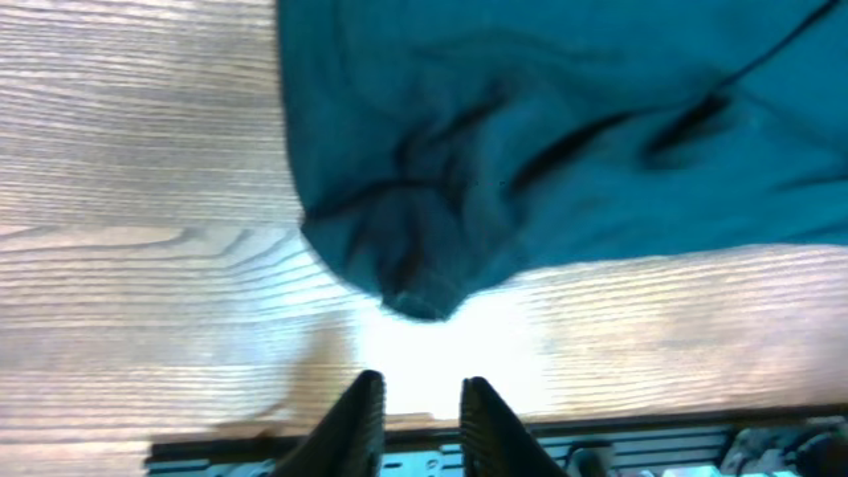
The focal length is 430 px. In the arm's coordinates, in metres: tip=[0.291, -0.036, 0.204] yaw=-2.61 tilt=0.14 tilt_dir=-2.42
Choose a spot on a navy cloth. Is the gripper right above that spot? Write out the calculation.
Navy cloth: at (543, 133)
Where the gripper would land: (381, 157)
Offset right in the image ≈ 0.108 m
Offset up in the image ≈ 0.016 m
Image right, in the arm's axes = (cos(yaw), sin(yaw)) = (cos(-2.61), sin(-2.61)) = (-0.862, -0.507)
Image up, in the arm's axes = (-sin(yaw), cos(yaw)) = (0.507, -0.862)
Move = offset right × image right + offset up × image up = 0.108 × (-0.862, -0.507) + 0.016 × (0.507, -0.862) = (-0.085, -0.069) m
Target = tip + move = (0.291, -0.036) + (-0.085, -0.069) = (0.206, -0.105) m
Length of the move = √((-0.085)² + (-0.069)²) = 0.109 m
Lined up (within 0.02 m)? 0.109 ≥ 0.02, so no
